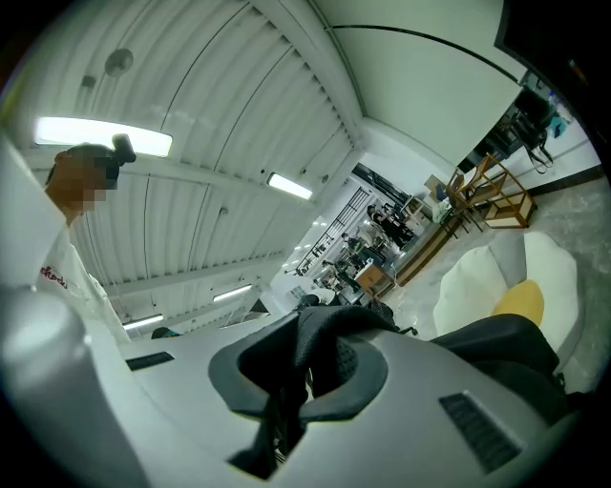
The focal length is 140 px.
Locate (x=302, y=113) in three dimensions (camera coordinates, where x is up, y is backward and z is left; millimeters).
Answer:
(1904, -1735, 0)

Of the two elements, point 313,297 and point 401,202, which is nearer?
point 313,297

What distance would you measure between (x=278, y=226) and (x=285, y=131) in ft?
7.01

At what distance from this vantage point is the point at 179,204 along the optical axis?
4.788 feet

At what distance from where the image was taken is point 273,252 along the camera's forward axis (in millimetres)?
4253

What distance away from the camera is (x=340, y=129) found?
2449mm

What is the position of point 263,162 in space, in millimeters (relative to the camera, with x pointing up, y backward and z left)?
(1185, -1972, 574)

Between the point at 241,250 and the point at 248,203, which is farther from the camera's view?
the point at 241,250

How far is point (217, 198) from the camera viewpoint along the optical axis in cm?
183.6

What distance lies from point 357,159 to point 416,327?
3764mm

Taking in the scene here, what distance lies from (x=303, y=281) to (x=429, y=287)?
4.09 meters

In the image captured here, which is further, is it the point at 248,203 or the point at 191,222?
the point at 248,203

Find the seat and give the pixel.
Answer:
(473,281)

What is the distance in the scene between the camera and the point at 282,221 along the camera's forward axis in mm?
3461

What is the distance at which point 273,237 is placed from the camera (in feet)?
12.18

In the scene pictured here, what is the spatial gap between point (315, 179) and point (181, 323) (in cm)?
512.7

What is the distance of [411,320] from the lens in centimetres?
141.6

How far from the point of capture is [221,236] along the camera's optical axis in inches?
94.47
